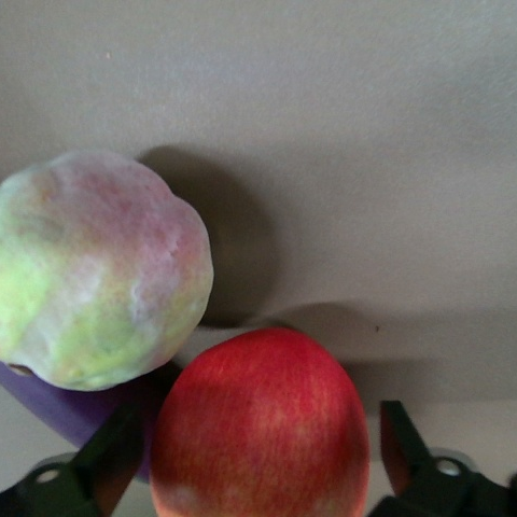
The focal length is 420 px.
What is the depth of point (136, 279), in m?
0.113
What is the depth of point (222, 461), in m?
0.122
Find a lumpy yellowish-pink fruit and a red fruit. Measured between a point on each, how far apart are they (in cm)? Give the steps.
Lumpy yellowish-pink fruit: pixel (81, 284), depth ≈ 10.7 cm
Red fruit: pixel (260, 421), depth ≈ 12.7 cm
Difference in the image plane ≈ 6.2 cm
Depth difference = 12.7 − 10.7 = 2.0 cm
Distance = √(difference in the image plane² + depth difference²) = √(6.2² + 2.0²) = 6.5 cm
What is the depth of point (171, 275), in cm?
12.0
